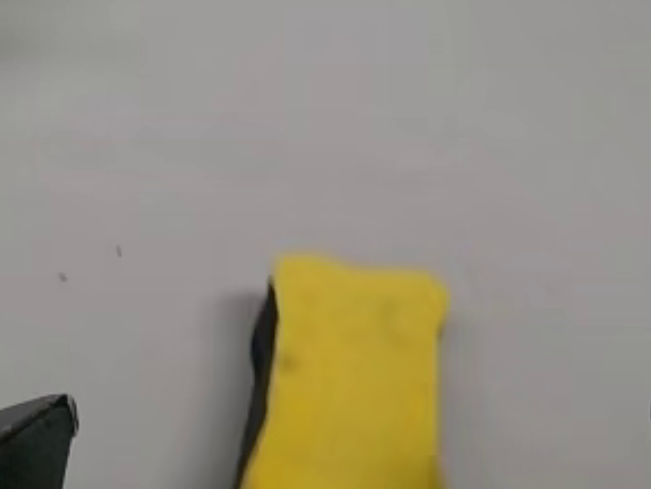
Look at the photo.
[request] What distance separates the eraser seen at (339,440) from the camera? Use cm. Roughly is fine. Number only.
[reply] 14
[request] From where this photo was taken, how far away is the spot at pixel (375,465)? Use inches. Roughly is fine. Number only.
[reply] 5
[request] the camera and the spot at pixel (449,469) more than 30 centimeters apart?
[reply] no
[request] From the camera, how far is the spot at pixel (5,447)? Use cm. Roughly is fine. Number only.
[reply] 8
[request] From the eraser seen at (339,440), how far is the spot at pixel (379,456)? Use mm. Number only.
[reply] 7
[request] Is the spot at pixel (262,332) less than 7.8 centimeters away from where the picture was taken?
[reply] no
